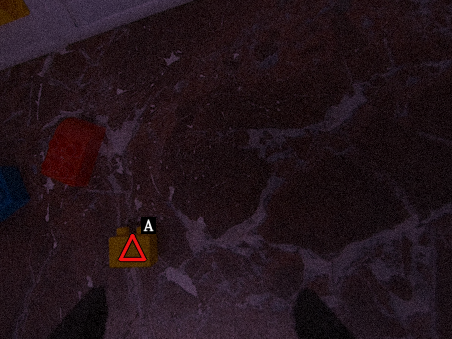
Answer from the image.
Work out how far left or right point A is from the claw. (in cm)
4 centimeters to the left
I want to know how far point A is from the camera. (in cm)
21 centimeters
